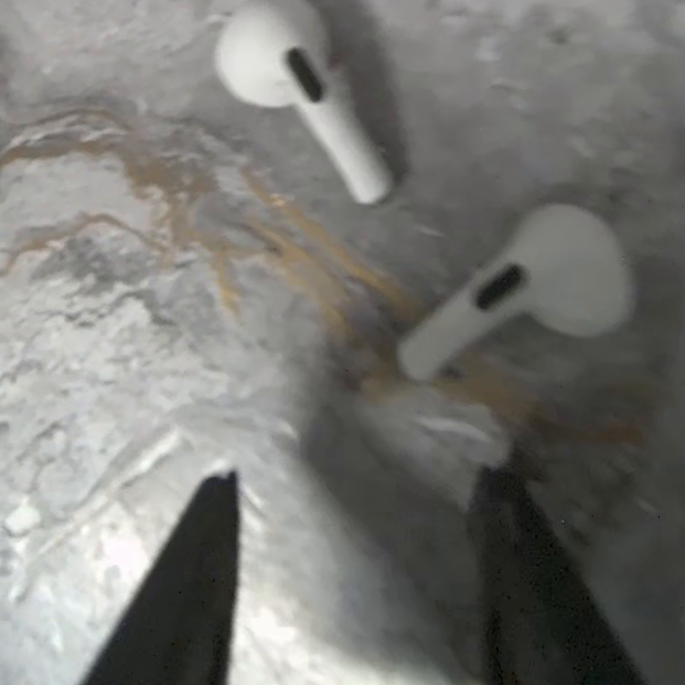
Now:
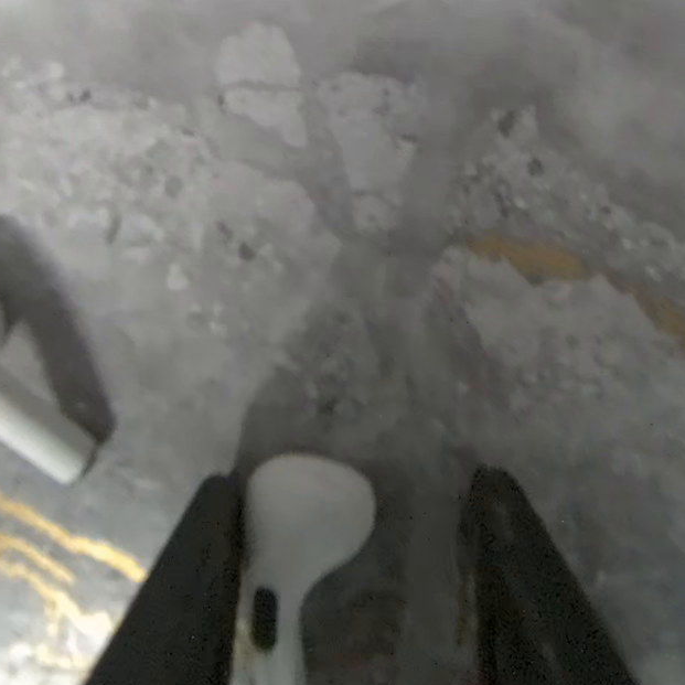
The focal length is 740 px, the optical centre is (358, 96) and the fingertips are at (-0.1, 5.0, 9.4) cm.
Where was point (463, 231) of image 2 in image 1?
out of view
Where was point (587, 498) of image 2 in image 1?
out of view
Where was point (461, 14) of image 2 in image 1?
out of view
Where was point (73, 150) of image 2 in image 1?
out of view
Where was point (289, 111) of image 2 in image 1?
out of view
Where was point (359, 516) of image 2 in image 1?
[612, 283]
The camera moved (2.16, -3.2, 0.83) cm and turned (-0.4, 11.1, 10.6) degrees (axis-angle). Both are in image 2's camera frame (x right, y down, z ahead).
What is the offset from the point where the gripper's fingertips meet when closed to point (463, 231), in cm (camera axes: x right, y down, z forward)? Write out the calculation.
Same point in image 1: out of view, so can't triangulate
Depth ≈ 10.1 cm
Right of the camera = (x − centre x) × depth / focal length = (463 − 358) × 10.1 / 740 = 1.4 cm
Down from the camera = (y − centre y) × depth / focal length = (231 − 96) × 10.1 / 740 = 1.8 cm
From the fingertips = (right, down, depth) − fingertips = (1.4, 1.8, 10.1) − (-0.1, 5.0, 9.4) = (1.5, -3.2, 0.7) cm
Would the fingertips close on that exact spot? no
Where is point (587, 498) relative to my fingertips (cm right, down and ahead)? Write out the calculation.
Same point in image 1: out of view, so can't triangulate
Depth ≈ 9.8 cm
Right of the camera ≈ 3.1 cm
Down from the camera ≈ 5.0 cm
From the fingertips = (right, down, depth) − fingertips = (3.1, 5.0, 9.8) − (-0.1, 5.0, 9.4) = (3.2, 0.0, 0.4) cm
Would the fingertips close on that exact spot? maybe
